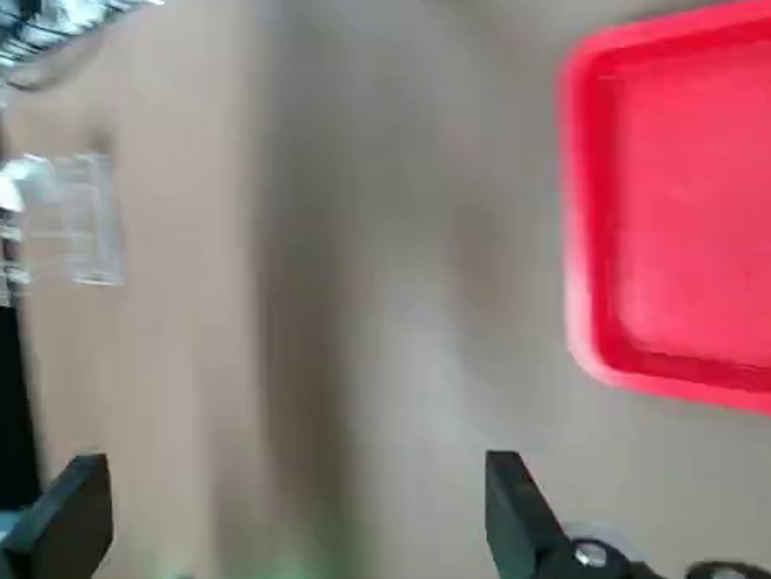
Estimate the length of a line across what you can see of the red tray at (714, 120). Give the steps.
True size ≈ 26.1 cm
Edges: (711, 9), (711, 402)
Size in the image = 402 − 9 = 393 px
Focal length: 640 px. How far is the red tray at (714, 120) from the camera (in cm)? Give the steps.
Depth = focal length × true size ÷ size in the image = 640 × 26.1 ÷ 393 = 42.5 cm
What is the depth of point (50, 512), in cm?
11.3
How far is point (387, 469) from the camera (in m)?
0.696
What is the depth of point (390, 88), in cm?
62.6
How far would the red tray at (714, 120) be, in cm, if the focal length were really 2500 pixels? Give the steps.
Depth = focal length × true size ÷ size in the image = 2500 × 26.1 ÷ 393 = 166.0 cm
